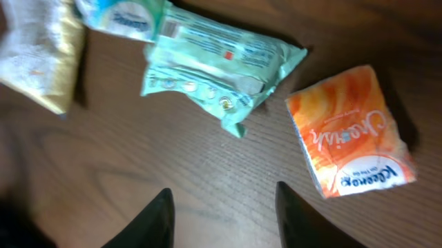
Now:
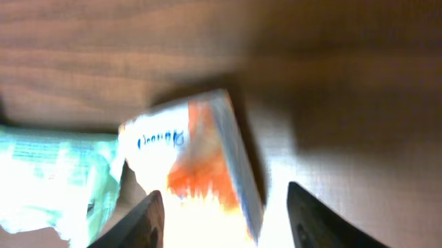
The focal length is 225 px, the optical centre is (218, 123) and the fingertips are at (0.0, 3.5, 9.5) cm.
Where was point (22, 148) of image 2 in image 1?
[203, 22]
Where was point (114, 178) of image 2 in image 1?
[281, 72]
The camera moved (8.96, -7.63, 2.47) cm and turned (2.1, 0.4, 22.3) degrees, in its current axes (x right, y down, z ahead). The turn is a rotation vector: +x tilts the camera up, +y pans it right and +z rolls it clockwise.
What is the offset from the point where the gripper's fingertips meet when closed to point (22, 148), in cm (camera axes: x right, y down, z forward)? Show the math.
Same point in image 1: (203, 22)
Lens distortion: small
With the camera's turn undone = (203, 22) rotated by (-2.1, -0.4, -22.3) degrees = (167, 45)
Shift in x = 167 - 22 = 145 px
Pixels from centre = 167 - 218 = -51 px
Depth = (focal length * move right - pixels from centre * move ahead) / shift = (225 * 8.96 - (-51) * 2.47) / 145 = (2016 - (-125.97)) / 145 = 2141.97 / 145 = 14.8 cm
Right of the camera: about -13.1 cm
Down from the camera: about 1.7 cm
Offset = (right, down, depth) - fingertips = (-13.1, 1.7, 14.8) - (0.0, 3.5, 9.5) = (-13.1, -1.8, 5.3) cm
Is that point where the fingertips would close? no
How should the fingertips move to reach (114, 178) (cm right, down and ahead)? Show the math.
Same point in image 1: (281, 72)
Lens distortion: small
With the camera's turn undone = (281, 72) rotated by (-2.1, -0.4, -22.3) degrees = (257, 61)
Shift in x = 257 - 114 = 143 px
Pixels from centre = 257 - 218 = 39 px
Depth = (focal length * move right - pixels from centre * move ahead) / shift = (225 * 8.96 - 39 * 2.47) / 143 = (2016 - 96.33) / 143 = 1919.67 / 143 = 13.4 cm
Right of the camera = (x - centre x) * depth / focal length = (114 - 218) * 13.4 / 225 = -6.2 cm
Down from the camera = (y - centre y) * depth / focal length = (178 - 123) * 13.4 / 225 = 3.3 cm
Offset = (right, down, depth) - fingertips = (-6.2, 3.3, 13.4) - (0.0, 3.5, 9.5) = (-6.2, -0.2, 3.9) cm
Is that point where the fingertips would close? no
